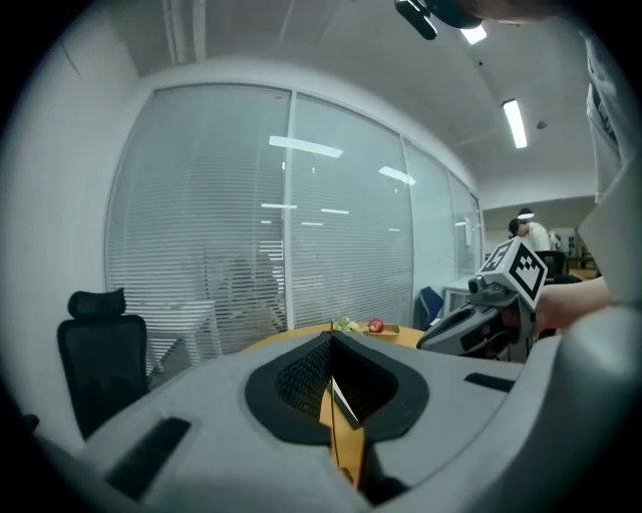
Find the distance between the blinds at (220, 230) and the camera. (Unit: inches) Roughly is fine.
Somewhere near 26 in.
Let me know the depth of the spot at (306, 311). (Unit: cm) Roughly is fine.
Maybe 83 cm.
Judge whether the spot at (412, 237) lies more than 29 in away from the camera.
Yes.
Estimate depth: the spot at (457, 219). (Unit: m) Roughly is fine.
Somewhere near 1.67 m.
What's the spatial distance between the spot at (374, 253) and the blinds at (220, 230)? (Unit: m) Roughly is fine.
roughly 0.95 m
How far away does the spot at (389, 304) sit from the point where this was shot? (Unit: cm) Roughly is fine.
That's 110 cm.
